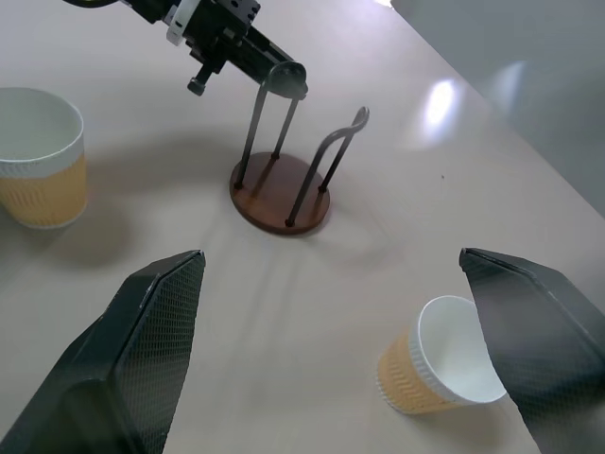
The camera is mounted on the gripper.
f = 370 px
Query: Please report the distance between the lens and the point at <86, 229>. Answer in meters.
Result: 0.306m
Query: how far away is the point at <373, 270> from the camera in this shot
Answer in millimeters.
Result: 372mm
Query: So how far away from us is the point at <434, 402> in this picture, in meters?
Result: 0.258m
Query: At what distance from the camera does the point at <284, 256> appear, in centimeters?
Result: 35.1cm
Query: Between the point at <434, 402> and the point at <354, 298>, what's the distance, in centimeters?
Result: 11.3cm
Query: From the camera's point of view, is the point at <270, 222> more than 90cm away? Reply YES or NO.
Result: NO
